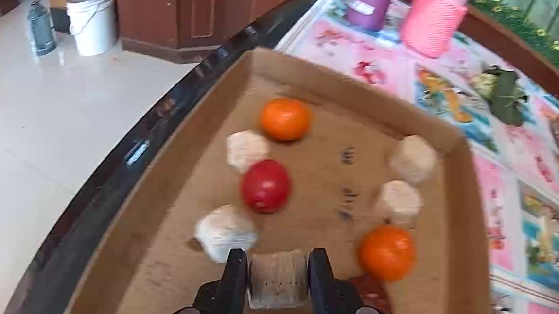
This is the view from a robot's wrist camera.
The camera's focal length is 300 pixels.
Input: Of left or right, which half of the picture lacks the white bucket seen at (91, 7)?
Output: Right.
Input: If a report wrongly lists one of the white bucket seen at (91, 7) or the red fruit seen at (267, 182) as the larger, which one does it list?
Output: The red fruit.
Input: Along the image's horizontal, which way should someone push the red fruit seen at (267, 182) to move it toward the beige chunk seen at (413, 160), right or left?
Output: Right.
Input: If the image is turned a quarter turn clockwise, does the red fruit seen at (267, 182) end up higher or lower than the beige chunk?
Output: Higher.
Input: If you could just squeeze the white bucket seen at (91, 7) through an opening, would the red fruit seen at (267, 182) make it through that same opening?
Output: Yes.
